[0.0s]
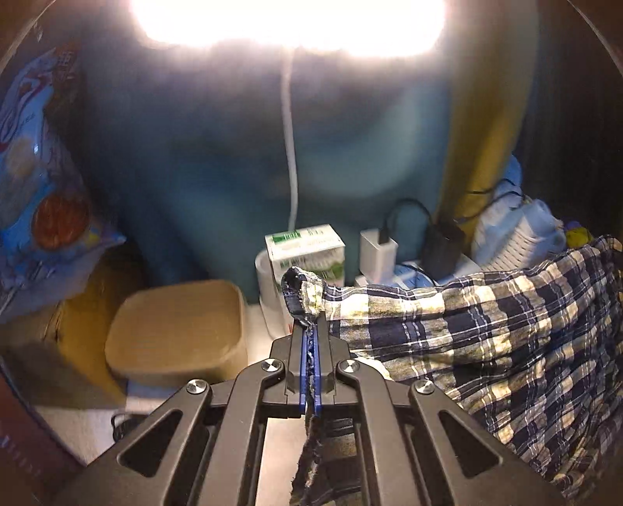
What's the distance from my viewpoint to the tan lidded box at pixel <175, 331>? 20.3 cm
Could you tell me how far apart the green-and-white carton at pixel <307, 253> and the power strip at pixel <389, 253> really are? 11.2 cm
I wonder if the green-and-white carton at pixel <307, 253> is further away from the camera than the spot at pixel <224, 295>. no
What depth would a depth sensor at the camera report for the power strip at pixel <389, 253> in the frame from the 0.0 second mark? 26.1 cm
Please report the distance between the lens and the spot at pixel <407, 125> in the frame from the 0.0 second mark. 15.7 cm
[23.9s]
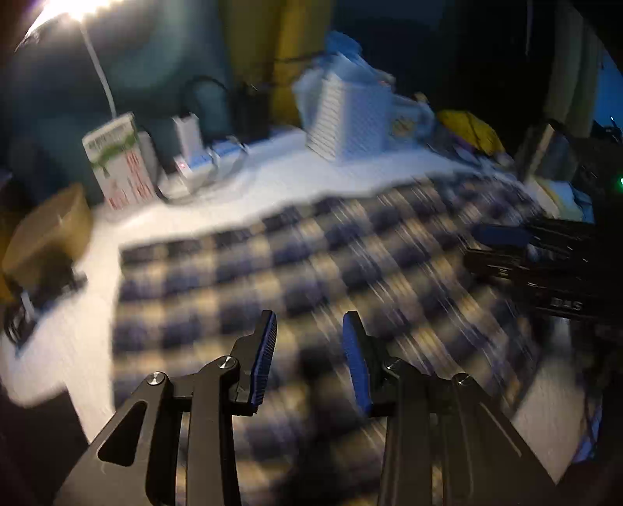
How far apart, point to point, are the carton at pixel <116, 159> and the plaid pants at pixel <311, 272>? 24.5 cm
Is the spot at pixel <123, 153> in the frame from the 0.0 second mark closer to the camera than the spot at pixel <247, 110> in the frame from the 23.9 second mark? yes
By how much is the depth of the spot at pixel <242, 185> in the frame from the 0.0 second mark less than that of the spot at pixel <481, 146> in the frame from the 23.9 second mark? 12.7 cm
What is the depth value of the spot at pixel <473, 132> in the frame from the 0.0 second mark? 19.2 cm
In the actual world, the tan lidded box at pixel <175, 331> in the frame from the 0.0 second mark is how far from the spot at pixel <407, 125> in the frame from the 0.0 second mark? 27.9 cm
